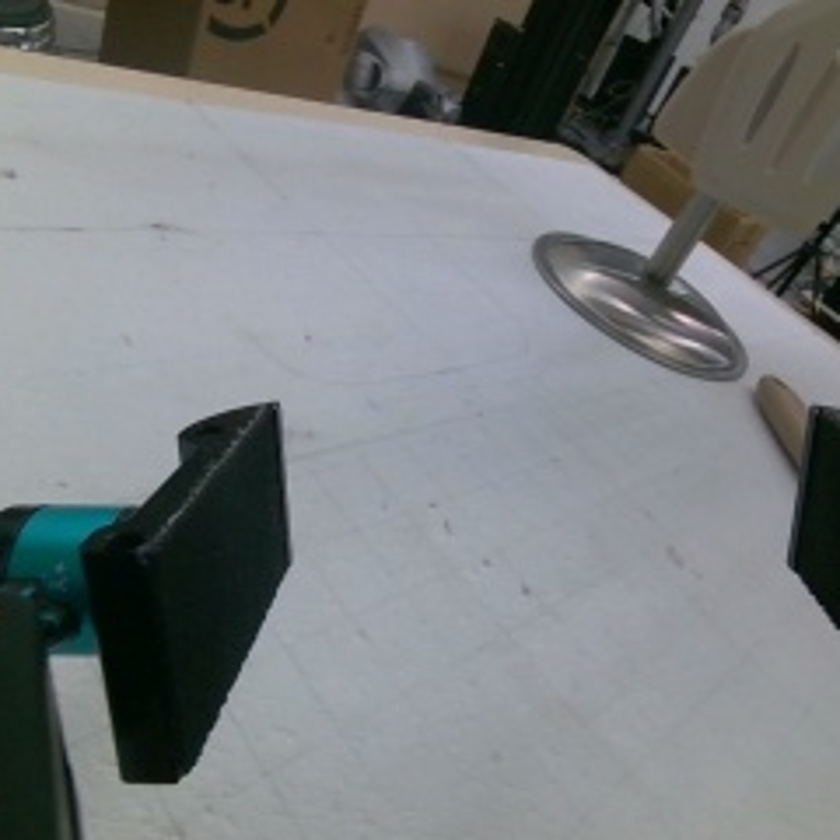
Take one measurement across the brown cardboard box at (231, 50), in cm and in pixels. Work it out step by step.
Real size ~ 58.4 cm
Opposite edges: (103, 50), (351, 50)
Apparent size = 351 - 103 = 248 px
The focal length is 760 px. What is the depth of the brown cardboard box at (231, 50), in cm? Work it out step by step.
Depth = focal length * real size / apparent size = 760 * 58.4 / 248 = 179.0 cm
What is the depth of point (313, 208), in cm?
37.2
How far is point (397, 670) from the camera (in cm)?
18.8
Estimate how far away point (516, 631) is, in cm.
21.6
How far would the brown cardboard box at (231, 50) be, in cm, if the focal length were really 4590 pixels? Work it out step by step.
Depth = focal length * real size / apparent size = 4590 * 58.4 / 248 = 1080.9 cm
